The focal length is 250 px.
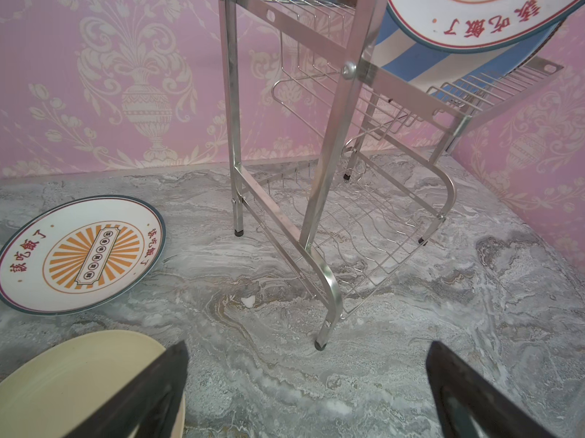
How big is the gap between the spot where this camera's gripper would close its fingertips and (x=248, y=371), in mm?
276

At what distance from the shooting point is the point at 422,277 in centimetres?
45.9

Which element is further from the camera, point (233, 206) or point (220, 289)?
point (233, 206)

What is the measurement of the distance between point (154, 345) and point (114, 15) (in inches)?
17.65

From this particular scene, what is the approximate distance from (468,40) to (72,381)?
20.94 inches

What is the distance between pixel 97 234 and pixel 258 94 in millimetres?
382

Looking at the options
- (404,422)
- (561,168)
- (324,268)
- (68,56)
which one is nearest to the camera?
(324,268)

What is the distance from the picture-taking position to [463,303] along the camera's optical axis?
43.4 cm

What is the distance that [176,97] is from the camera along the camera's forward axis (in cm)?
48.6

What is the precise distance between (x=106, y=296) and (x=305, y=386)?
0.959 feet

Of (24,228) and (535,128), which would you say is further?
(535,128)

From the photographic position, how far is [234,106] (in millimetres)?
297

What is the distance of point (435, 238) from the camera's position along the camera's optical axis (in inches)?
20.95

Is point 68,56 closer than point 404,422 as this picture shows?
No

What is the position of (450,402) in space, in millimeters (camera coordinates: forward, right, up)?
(80, 53, -58)

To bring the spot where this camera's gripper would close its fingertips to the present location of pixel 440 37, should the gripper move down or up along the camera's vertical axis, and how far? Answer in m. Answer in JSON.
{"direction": "up", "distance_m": 0.212}

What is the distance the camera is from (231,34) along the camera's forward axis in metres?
0.245

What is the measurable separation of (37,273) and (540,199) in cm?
107.1

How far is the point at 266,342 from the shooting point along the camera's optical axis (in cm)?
35.3

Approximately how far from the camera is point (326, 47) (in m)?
0.169

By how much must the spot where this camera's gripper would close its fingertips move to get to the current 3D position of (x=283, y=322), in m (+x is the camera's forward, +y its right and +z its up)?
(0.277, -0.018, -0.096)

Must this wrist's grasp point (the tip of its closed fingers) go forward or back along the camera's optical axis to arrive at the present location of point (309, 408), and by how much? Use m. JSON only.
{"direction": "forward", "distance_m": 0.213}

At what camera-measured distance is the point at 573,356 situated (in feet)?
1.294

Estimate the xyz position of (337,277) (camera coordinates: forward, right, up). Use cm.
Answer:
(43.4, 8.1, -9.6)

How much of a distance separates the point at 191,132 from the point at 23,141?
0.275 meters

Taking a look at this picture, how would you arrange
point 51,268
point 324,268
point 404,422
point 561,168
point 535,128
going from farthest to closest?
point 535,128 > point 561,168 > point 51,268 > point 404,422 > point 324,268

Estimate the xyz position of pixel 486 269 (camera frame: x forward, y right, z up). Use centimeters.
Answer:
(49.4, 40.8, -9.9)
